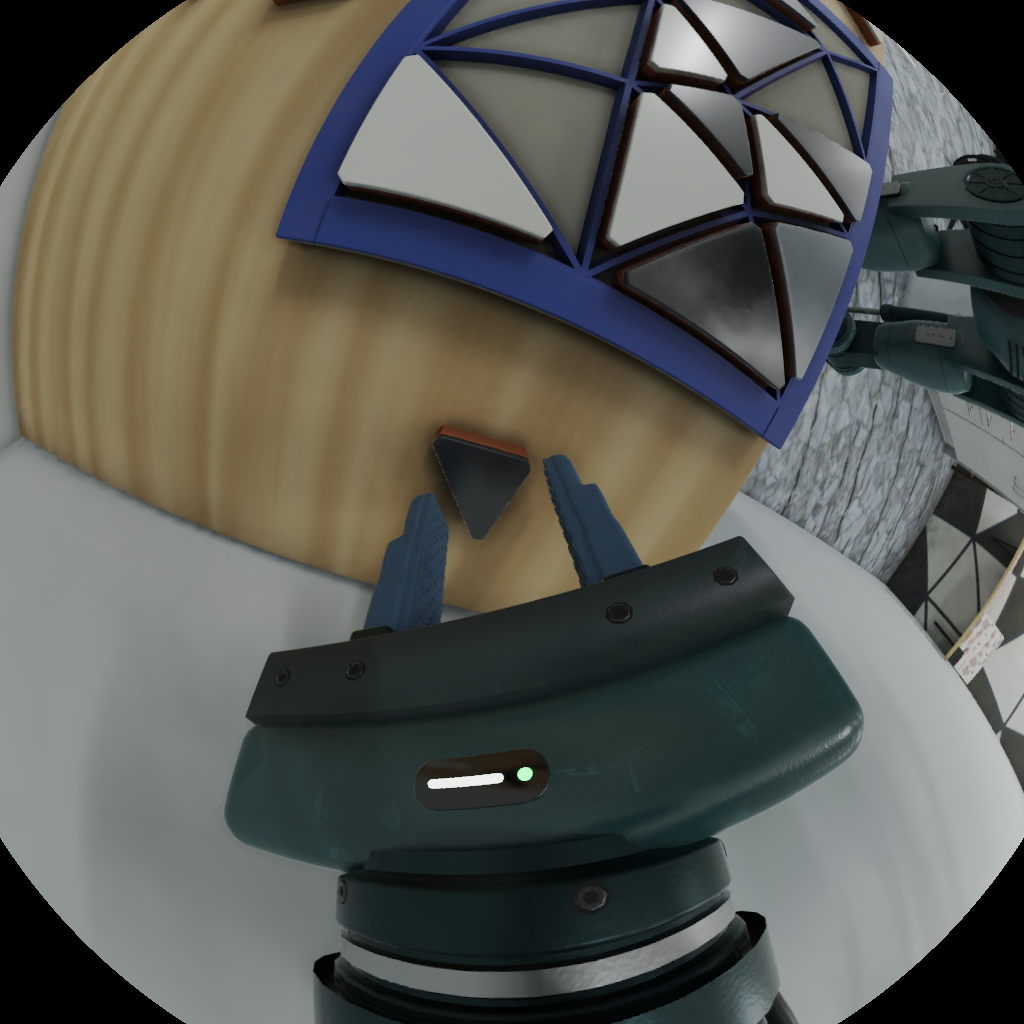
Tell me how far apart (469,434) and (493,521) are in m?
0.04

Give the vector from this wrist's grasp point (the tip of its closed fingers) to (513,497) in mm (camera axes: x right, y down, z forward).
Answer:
(8, 0, 25)

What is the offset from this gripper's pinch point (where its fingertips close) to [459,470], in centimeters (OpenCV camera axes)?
(-1.4, -1.0, -0.1)

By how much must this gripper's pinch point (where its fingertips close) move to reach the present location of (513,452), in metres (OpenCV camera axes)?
(0.008, -0.018, 0.002)

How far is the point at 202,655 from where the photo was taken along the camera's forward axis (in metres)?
0.12

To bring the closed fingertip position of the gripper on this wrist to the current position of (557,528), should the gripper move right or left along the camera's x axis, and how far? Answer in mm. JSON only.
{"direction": "right", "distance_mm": 31}

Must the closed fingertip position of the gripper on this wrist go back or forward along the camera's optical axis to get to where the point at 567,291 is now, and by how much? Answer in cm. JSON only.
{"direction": "back", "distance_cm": 4.0}

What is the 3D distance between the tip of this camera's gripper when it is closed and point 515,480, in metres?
0.01

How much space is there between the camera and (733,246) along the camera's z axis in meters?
0.09

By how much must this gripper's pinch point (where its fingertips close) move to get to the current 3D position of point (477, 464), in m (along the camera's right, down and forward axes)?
(-0.007, -0.013, -0.002)

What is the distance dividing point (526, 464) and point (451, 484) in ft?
0.11

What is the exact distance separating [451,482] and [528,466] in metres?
0.03

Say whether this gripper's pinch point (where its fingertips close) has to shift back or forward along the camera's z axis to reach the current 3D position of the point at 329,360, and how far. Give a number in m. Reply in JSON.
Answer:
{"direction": "back", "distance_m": 0.018}

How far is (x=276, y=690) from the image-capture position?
0.06m

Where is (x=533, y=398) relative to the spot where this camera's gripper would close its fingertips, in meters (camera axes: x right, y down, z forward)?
(0.017, -0.042, 0.000)

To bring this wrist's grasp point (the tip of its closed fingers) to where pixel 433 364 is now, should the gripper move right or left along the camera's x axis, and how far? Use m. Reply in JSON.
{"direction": "left", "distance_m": 0.025}

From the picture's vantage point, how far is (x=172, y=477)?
0.15 meters

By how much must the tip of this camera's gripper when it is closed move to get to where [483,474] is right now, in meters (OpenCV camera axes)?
(-0.004, -0.009, 0.001)

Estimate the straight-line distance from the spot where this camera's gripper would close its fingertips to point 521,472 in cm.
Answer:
1.5

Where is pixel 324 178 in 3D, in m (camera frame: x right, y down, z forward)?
(-0.067, -0.119, 0.079)
